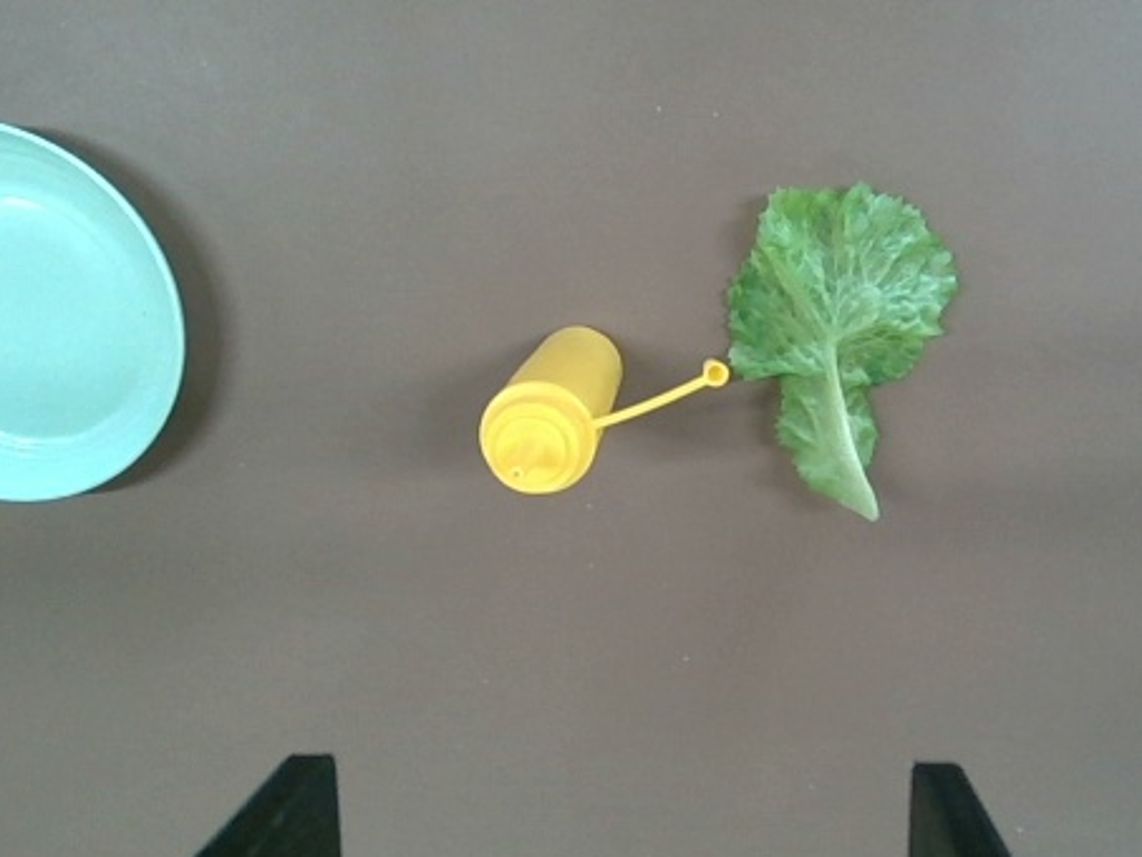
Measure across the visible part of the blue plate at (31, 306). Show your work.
Actual size ≈ 19.1 cm
Opposite edges: (34, 137), (34, 500)
Apparent size = 500 - 137 = 363 px
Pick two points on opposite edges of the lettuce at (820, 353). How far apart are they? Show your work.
Actual size ≈ 14.0 cm
Opposite edges: (787, 450), (876, 193)
Apparent size = sqrt((876 - 787)^2 + (450 - 193)^2) = 272 px
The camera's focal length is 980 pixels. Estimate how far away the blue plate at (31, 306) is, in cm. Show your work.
Depth = focal length * actual size / apparent size = 980 * 19.1 / 363 = 51.6 cm
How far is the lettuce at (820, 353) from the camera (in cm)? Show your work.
Depth = focal length * actual size / apparent size = 980 * 14.0 / 272 = 50.4 cm
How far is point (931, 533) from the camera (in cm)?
55.5
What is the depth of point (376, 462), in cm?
54.4
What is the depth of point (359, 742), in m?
0.592
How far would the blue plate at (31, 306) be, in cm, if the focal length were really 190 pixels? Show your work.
Depth = focal length * actual size / apparent size = 190 * 19.1 / 363 = 10.0 cm
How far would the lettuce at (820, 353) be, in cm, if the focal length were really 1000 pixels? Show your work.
Depth = focal length * actual size / apparent size = 1000 * 14.0 / 272 = 51.5 cm
